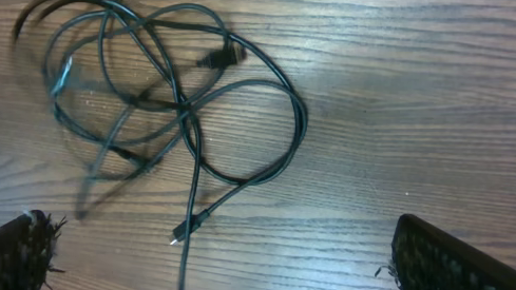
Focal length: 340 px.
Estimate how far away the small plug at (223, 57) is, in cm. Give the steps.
Real size ≈ 4.3 cm
Edges: (198, 66), (245, 51)
Size in the image = √((245 − 198)² + (66 − 51)²) = 49 px
Distance from the camera = focal length × real size / size in the image = 340 × 4.3 / 49 = 29.8 cm
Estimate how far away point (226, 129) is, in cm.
29.2
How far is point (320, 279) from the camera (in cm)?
28.4
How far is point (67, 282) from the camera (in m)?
0.378
